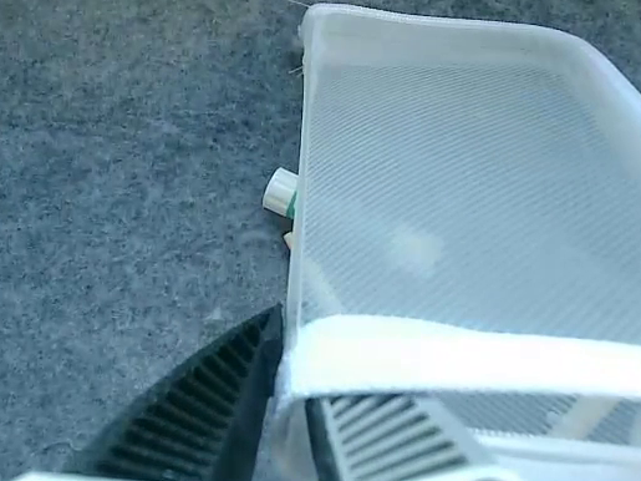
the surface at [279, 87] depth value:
27.8 cm
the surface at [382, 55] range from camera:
26.0 cm
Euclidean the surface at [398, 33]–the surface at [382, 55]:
1.3 cm
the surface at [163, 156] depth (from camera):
27.8 cm
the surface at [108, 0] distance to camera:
29.0 cm
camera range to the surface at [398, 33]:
26.1 cm
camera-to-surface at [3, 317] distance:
27.3 cm
